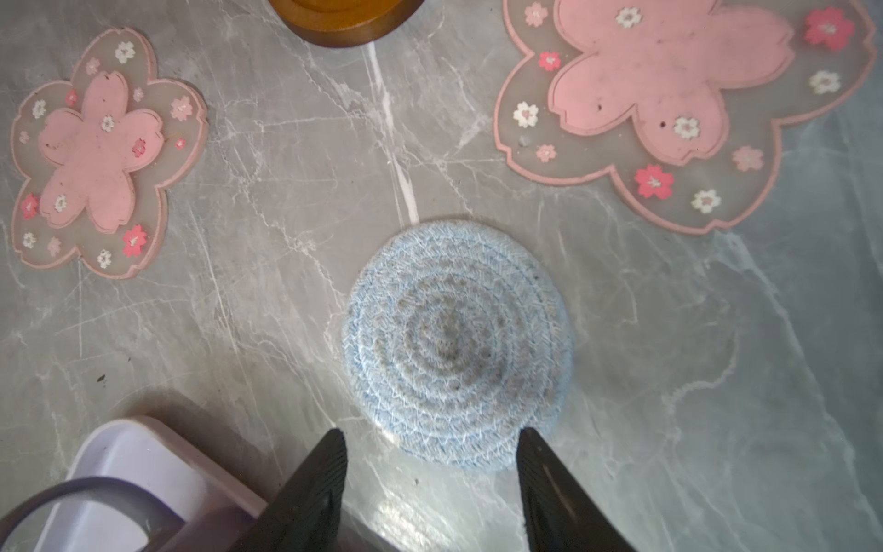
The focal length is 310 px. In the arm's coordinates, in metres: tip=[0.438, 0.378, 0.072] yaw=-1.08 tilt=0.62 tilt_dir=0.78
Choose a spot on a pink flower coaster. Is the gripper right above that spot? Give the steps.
Pink flower coaster: pixel (108, 133)
Where the gripper would land: (450, 396)
Gap right in the picture: about -0.221 m
Gap up in the picture: about 0.143 m
Picture right, in the arm's axes = (cos(yaw), sin(yaw)) = (cos(-1.08), sin(-1.08)) = (0.471, -0.882)
Picture up, in the arm's axes = (-sin(yaw), cos(yaw)) = (0.882, 0.471)
Move = gap right * picture right + gap up * picture up = -0.221 * (0.471, -0.882) + 0.143 * (0.882, 0.471) = (0.022, 0.262) m
Target = tip + move = (0.438, 0.378) + (0.022, 0.262) = (0.460, 0.640) m
Distance to move = sqrt(0.022^2 + 0.262^2) = 0.263 m
Lined up (within 0.02 m)? 0.263 >= 0.02, so no
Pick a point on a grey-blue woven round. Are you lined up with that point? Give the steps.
Grey-blue woven round: pixel (458, 334)
Where the gripper would land: (450, 396)
Gap right in the picture: about 0.004 m
Gap up in the picture: about 0.026 m
Picture right, in the arm's axes = (cos(yaw), sin(yaw)) = (cos(-1.08), sin(-1.08)) = (0.471, -0.882)
Picture up, in the arm's axes = (-sin(yaw), cos(yaw)) = (0.882, 0.471)
Move = gap right * picture right + gap up * picture up = 0.004 * (0.471, -0.882) + 0.026 * (0.882, 0.471) = (0.025, 0.009) m
Target = tip + move = (0.438, 0.378) + (0.025, 0.009) = (0.463, 0.387) m
Distance to move = sqrt(0.025^2 + 0.009^2) = 0.027 m
Lined up (within 0.02 m)? 0.027 >= 0.02, so no
